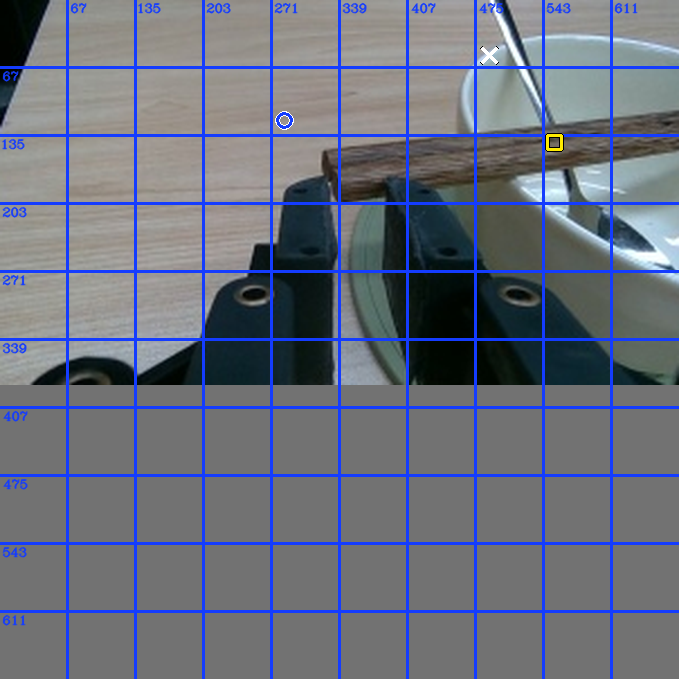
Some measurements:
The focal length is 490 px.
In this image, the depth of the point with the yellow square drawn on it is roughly 11.2 centimeters.
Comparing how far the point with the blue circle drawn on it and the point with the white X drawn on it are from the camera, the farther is the point with the blue circle drawn on it.
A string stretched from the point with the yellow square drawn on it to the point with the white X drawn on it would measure 6.5 centimeters.
